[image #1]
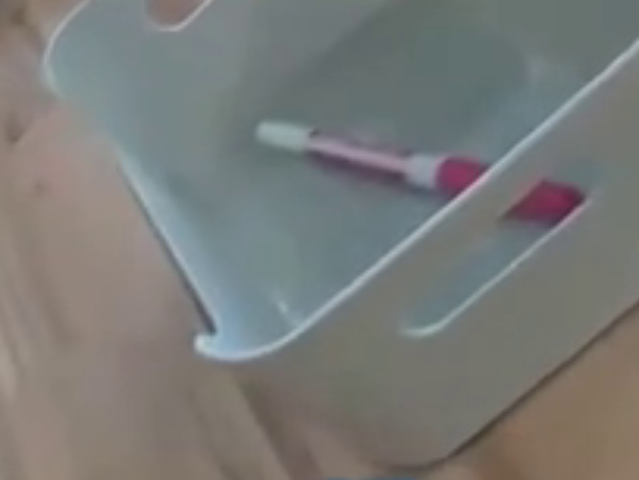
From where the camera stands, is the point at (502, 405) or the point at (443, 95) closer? point at (502, 405)
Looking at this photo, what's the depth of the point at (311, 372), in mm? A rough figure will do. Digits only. 229
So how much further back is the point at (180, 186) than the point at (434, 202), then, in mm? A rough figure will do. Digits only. 56
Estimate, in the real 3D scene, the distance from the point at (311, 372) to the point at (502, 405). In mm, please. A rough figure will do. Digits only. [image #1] 68
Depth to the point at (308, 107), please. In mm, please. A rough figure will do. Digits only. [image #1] 392
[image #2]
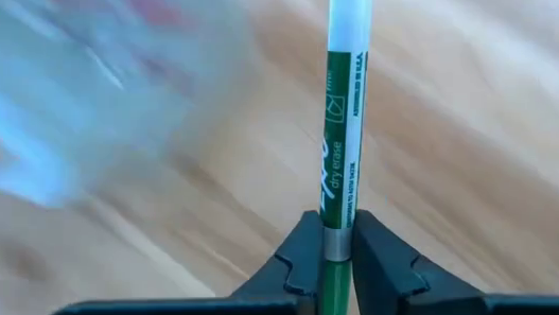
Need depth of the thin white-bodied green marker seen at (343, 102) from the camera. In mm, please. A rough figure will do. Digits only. 78
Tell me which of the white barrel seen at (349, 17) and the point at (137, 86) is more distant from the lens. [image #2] point at (137, 86)
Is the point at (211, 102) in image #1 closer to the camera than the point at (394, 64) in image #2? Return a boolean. false
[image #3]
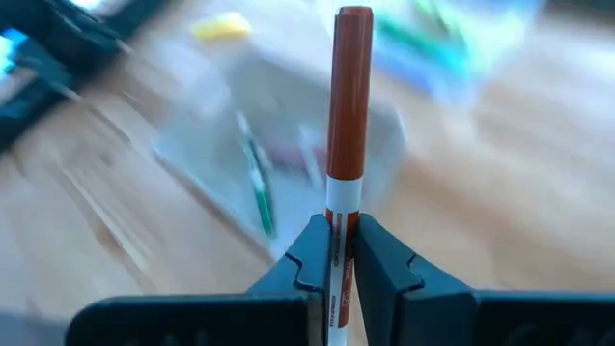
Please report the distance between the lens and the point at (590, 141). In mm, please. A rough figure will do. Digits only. 267
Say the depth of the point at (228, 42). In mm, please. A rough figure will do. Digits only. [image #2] 211
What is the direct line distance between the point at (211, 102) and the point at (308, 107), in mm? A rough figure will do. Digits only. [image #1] 37
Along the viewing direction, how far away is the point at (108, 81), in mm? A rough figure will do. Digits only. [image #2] 220
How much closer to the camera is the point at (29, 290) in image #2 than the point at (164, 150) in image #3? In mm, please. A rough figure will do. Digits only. 164
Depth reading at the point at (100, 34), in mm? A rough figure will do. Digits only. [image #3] 490
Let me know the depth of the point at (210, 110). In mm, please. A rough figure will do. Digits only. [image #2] 211
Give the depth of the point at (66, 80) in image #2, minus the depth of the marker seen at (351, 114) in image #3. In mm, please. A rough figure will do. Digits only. 139
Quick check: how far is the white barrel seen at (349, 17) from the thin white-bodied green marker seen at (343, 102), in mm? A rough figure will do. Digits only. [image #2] 18
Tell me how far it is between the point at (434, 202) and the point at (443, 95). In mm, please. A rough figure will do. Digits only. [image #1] 45
